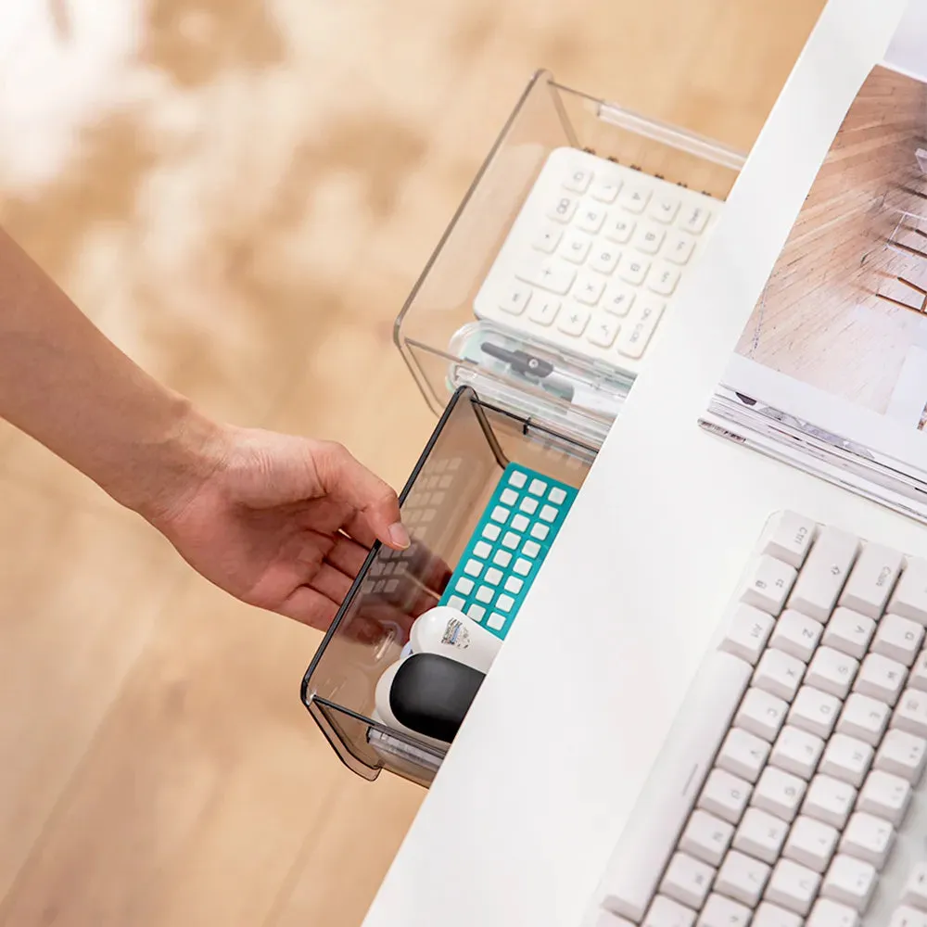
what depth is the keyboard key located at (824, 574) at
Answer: 72.5 centimetres.
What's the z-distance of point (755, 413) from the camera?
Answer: 76.8 centimetres.
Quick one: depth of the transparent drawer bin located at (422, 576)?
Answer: 87.3 centimetres.
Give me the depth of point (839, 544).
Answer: 73.0 centimetres.
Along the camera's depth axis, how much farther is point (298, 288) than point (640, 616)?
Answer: 50.5 centimetres.
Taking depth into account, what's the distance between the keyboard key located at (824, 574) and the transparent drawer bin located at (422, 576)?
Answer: 23.3 centimetres.
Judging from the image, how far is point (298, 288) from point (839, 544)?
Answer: 62.3 centimetres.
